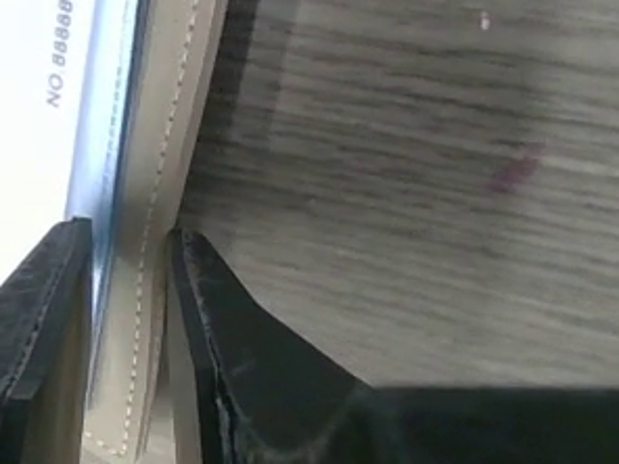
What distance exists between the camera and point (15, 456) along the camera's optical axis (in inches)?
2.87

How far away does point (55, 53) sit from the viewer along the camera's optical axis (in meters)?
0.145

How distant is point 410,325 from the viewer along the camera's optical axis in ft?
0.509

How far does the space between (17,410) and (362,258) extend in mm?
86

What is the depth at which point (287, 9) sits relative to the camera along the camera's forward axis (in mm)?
141

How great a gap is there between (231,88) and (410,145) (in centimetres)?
3.0

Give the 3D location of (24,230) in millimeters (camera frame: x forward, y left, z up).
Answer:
(161, 52, 0)

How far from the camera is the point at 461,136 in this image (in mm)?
141

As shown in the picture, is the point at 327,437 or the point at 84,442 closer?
the point at 327,437

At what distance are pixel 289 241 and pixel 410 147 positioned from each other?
2.7cm

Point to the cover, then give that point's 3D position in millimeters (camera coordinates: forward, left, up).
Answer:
[195,59], at (141, 18, 27)

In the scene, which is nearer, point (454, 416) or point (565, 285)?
point (454, 416)

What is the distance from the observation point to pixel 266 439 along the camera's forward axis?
0.214 feet

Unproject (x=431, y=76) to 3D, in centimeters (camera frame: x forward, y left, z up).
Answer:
(13.9, -1.8, 2.3)

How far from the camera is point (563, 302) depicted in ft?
0.479

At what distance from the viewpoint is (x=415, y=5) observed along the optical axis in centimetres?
13.6

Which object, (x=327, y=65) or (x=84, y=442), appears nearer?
(x=327, y=65)
